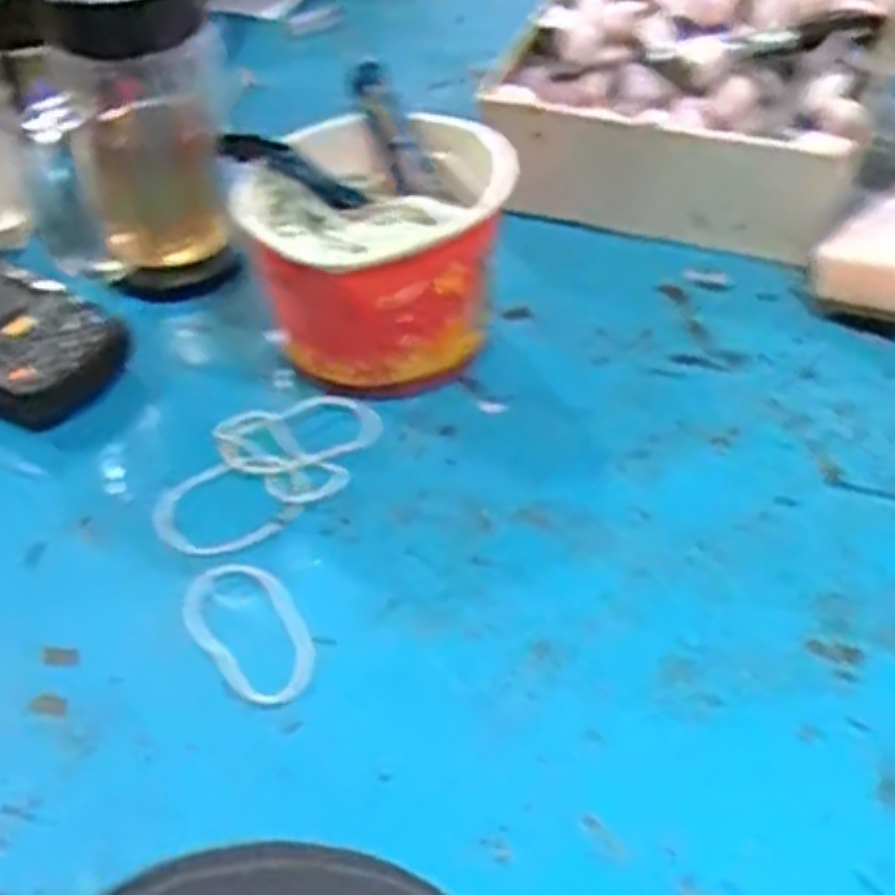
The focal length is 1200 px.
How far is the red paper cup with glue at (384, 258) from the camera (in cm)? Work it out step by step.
Edges: (228, 194), (512, 194)
Real span ≈ 12.8 cm
Apparent span = 512 - 228 = 284 px
Depth = focal length * real span / apparent span = 1200 * 12.8 / 284 = 54.1 cm
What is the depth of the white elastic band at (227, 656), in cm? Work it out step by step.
Edges: (204, 571), (299, 696)
Real span ≈ 5.7 cm
Apparent span = sqrt((299 - 204)^2 + (696 - 571)^2) = 157 px
Depth = focal length * real span / apparent span = 1200 * 5.7 / 157 = 43.6 cm
